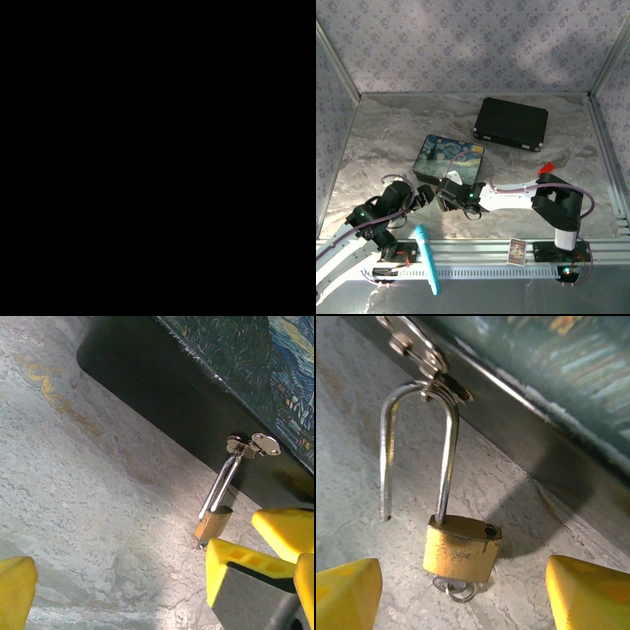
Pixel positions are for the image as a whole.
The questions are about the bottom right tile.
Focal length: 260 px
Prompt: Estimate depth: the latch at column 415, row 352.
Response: 6.1 cm.

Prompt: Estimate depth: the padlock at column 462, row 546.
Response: 10.0 cm.

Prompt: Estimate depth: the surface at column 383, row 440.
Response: 8.0 cm.

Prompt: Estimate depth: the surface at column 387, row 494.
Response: 9.0 cm.

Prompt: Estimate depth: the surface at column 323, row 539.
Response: 13.6 cm.

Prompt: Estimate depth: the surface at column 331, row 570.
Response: 7.9 cm.

